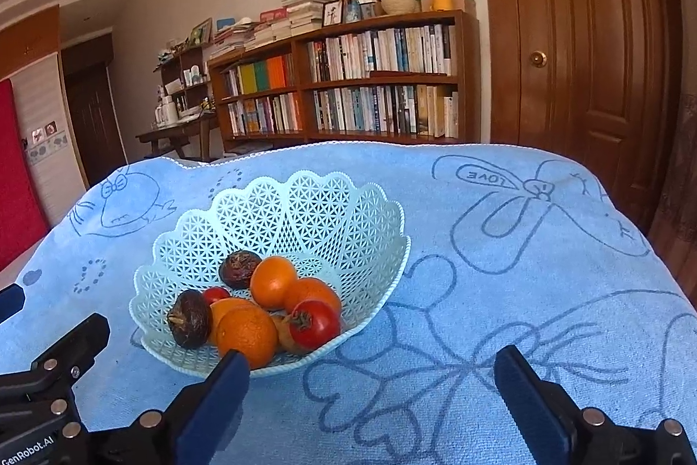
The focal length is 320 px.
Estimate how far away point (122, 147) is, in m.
3.497
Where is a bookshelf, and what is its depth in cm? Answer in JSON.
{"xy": [312, 110], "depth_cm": 149.2}
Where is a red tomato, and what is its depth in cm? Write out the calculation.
Location: (315, 322)
Edges: (291, 336), (333, 309)
Size in the image = sqrt((333 - 291)**2 + (336 - 309)**2) = 50 px
Physical size ~ 2.6 cm
Distance = focal length * physical size / size in the image = 320 * 2.6 / 50 = 16.6 cm
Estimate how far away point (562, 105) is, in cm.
102.0
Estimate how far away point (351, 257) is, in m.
0.271
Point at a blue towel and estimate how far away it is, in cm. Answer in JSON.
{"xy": [375, 461], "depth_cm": 14.5}
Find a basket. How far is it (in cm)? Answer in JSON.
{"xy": [341, 233], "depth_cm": 28.7}
